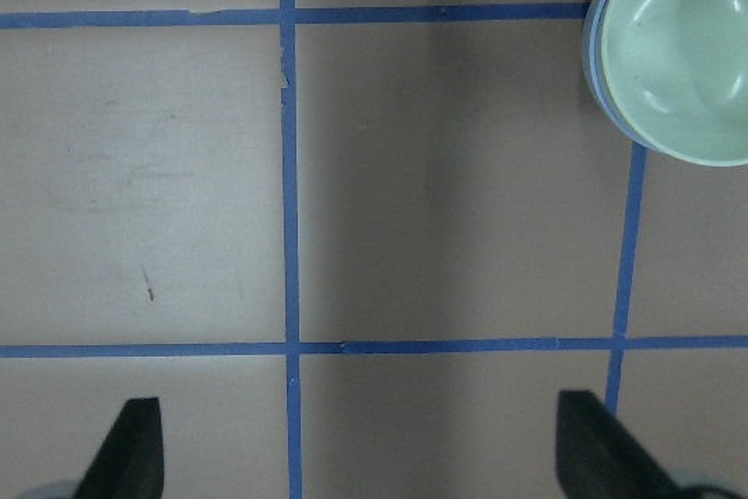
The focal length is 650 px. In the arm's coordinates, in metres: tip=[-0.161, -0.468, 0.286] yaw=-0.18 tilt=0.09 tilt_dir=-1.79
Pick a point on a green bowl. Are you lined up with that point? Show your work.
Green bowl: pixel (671, 41)
Going straight down, the gripper lands at: (326, 171)
Error right in the picture ≈ 0.221 m
Error up in the picture ≈ 0.083 m
Picture right, in the arm's axes = (cos(yaw), sin(yaw)) = (cos(-0.18), sin(-0.18)) = (0.984, -0.179)
Picture up, in the arm's axes = (-sin(yaw), cos(yaw)) = (0.179, 0.984)
Move = error right × picture right + error up × picture up = 0.221 × (0.984, -0.179) + 0.083 × (0.179, 0.984) = (0.232, 0.042) m
Goal = tip + move = (-0.161, -0.468) + (0.232, 0.042) = (0.071, -0.426) m
Length of the move = √(0.232² + 0.042²) = 0.236 m
Lined up (within 0.02 m)? 0.236 ≥ 0.02, so no
